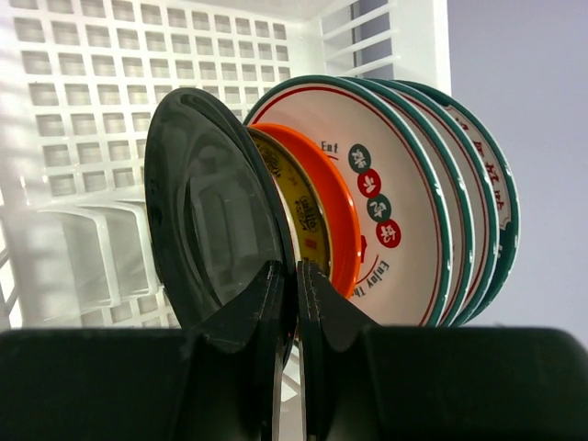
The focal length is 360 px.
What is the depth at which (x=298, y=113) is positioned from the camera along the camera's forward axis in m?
0.241

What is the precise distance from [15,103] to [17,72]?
20 millimetres

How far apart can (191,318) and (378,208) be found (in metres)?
0.132

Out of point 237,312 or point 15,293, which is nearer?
point 237,312

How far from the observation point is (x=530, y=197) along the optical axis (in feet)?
1.121

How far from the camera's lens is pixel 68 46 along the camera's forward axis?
0.789ft

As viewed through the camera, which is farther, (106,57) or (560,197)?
(560,197)

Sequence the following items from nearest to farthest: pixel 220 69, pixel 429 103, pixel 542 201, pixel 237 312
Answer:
1. pixel 237 312
2. pixel 429 103
3. pixel 220 69
4. pixel 542 201

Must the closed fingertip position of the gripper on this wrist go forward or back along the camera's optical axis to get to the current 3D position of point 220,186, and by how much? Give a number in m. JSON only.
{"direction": "forward", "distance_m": 0.028}

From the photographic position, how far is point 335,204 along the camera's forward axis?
0.211 m

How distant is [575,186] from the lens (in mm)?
313

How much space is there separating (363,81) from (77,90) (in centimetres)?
19.2

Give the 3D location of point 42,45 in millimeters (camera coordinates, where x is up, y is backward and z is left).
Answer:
(113, -232, 161)

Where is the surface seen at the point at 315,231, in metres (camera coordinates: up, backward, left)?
(-0.007, -0.213, -0.015)

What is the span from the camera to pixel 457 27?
37.0 cm

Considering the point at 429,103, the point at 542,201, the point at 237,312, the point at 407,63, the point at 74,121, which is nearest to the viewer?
the point at 237,312

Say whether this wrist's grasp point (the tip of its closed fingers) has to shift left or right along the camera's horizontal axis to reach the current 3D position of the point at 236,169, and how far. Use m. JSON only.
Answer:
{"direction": "left", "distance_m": 0.025}

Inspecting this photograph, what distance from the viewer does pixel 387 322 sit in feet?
0.735

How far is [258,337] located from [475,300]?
0.184 m

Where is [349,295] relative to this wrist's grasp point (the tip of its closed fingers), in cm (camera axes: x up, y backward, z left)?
(-2.6, -7.3, -3.6)

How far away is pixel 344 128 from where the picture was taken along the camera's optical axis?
0.727ft

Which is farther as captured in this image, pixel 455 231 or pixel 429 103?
pixel 429 103

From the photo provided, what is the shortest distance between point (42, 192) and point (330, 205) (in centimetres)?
18.8

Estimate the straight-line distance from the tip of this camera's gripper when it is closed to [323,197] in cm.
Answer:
7.4

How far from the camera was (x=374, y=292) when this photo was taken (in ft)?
0.773

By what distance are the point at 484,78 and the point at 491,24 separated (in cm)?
4.9

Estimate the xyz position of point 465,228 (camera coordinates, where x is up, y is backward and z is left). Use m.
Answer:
(-0.005, -0.186, -0.090)
